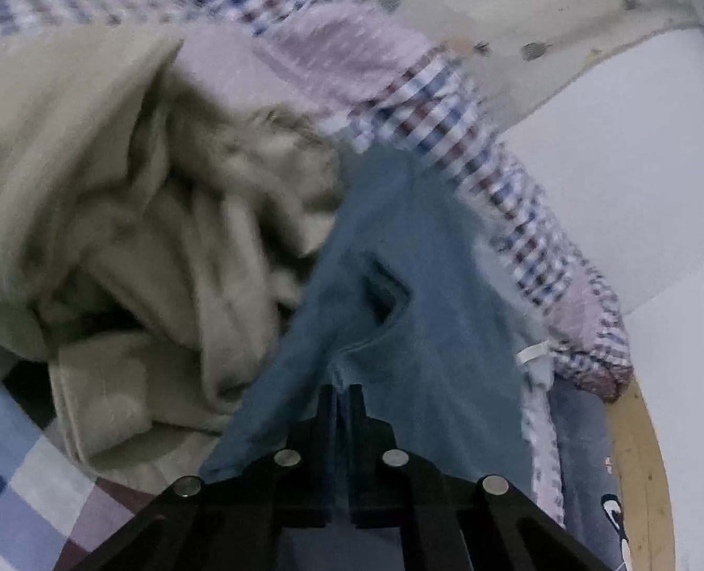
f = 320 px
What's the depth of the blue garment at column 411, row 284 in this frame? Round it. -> 0.20 metres.
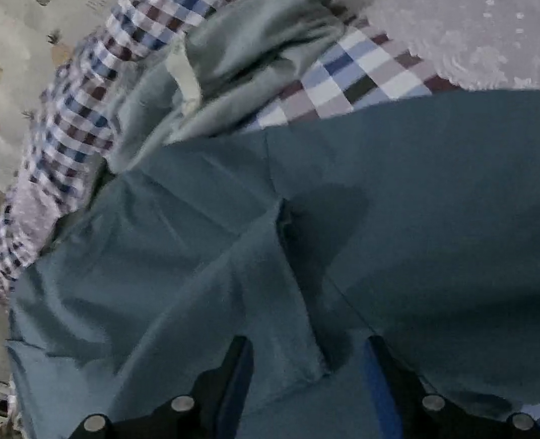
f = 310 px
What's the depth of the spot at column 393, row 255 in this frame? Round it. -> 0.13 metres.
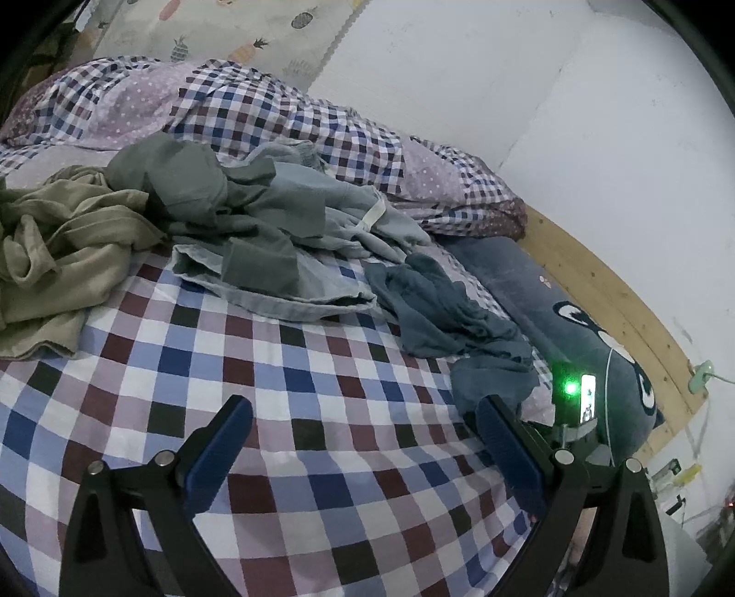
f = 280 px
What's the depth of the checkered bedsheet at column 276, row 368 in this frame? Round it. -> 0.22 metres.
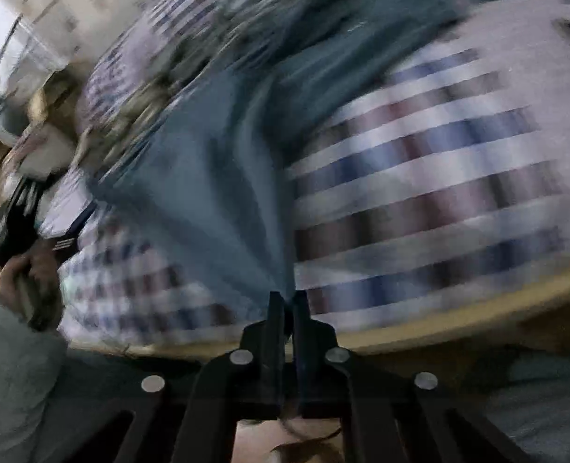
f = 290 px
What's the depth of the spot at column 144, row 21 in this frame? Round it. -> 0.77 metres.
